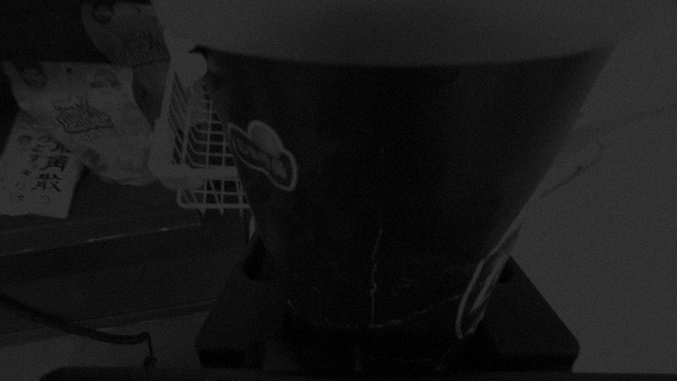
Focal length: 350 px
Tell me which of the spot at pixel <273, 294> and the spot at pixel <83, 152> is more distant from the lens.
spot at pixel <83, 152>
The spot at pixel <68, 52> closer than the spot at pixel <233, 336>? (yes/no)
no
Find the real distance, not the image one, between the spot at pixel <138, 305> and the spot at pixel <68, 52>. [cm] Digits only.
58.5
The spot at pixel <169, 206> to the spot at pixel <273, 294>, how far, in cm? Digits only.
55.6
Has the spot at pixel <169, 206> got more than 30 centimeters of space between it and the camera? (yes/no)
yes
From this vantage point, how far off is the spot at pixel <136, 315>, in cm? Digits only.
86.9
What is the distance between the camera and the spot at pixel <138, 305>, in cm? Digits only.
86.0
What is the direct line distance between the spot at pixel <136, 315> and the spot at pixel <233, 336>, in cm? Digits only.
97.0
